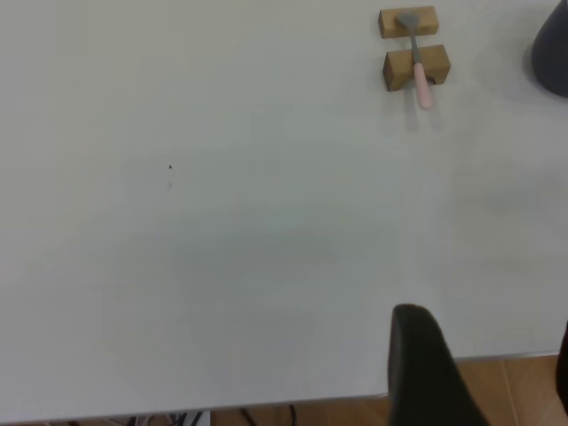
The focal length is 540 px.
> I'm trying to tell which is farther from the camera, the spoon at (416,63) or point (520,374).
point (520,374)
